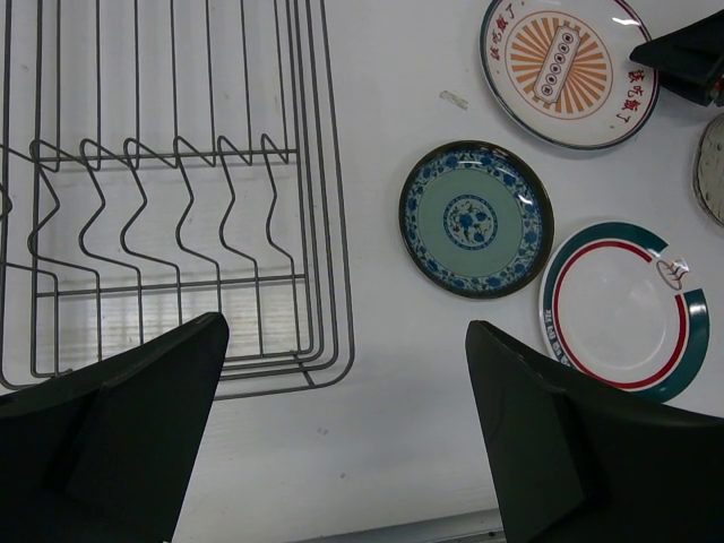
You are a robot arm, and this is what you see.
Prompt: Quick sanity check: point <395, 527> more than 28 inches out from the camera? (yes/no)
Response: No

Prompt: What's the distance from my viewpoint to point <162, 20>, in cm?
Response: That's 40.4 centimeters.

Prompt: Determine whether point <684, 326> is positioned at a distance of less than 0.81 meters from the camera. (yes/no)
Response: Yes

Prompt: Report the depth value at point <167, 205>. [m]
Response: Maybe 0.379 meters.

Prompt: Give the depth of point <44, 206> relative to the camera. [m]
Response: Roughly 0.361 meters.

